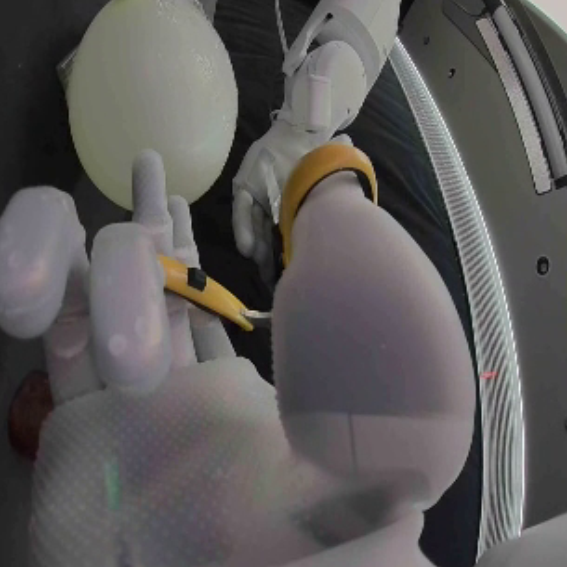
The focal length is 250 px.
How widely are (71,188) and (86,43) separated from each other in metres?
0.138

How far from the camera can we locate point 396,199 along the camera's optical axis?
4.182 feet

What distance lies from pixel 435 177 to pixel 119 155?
1.927 metres

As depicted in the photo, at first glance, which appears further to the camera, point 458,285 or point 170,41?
point 458,285

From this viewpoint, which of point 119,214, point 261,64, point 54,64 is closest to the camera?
point 54,64

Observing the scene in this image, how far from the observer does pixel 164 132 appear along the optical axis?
14.7 cm

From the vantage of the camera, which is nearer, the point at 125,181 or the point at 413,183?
the point at 125,181

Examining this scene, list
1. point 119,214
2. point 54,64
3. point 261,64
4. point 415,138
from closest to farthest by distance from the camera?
point 54,64
point 119,214
point 261,64
point 415,138

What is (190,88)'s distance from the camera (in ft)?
0.463

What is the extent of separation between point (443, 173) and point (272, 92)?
125.6 centimetres

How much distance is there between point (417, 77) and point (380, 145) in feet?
3.532

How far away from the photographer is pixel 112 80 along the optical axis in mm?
117

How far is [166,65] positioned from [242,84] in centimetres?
117.4

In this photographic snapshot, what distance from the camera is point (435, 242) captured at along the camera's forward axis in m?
1.316

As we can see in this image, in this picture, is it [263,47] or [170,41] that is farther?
[263,47]

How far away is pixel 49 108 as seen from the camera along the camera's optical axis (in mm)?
124

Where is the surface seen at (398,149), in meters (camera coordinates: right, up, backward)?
(0.775, 0.669, -1.464)

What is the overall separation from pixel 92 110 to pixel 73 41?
0.259 feet

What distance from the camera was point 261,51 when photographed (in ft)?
4.138

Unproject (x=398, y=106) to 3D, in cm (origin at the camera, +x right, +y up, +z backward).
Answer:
(97.2, 109.4, -172.0)

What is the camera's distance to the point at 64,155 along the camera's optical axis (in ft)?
0.542

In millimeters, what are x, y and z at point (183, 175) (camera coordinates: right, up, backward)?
(-78, 67, -178)

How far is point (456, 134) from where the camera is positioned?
1.450 m
